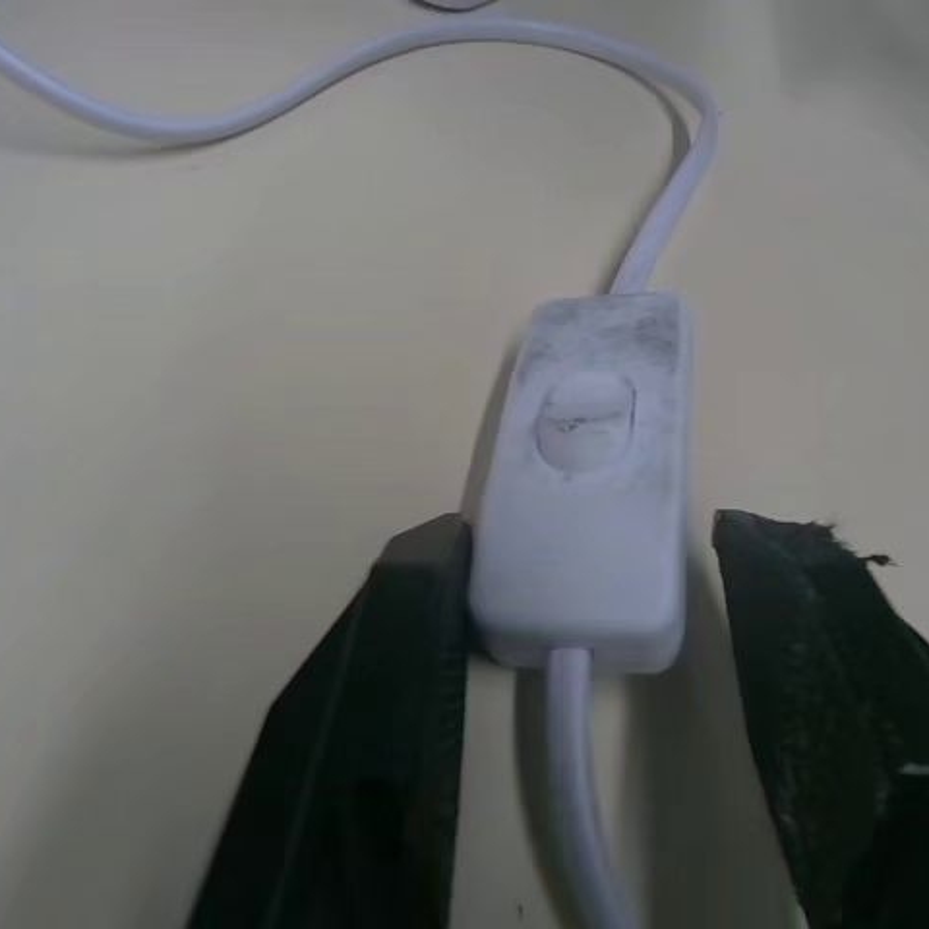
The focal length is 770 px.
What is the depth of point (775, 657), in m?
0.080
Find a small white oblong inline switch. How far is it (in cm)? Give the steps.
Position in the image: (585, 415)
Endpoints: (537, 422), (631, 422)
Span in pixels = 631 - 537 = 94 px
Physical span: about 1.2 cm
Depth = focal length * physical span / span in pixels = 770 * 1.2 / 94 = 9.8 cm
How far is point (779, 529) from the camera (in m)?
0.087
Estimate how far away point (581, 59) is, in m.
0.188
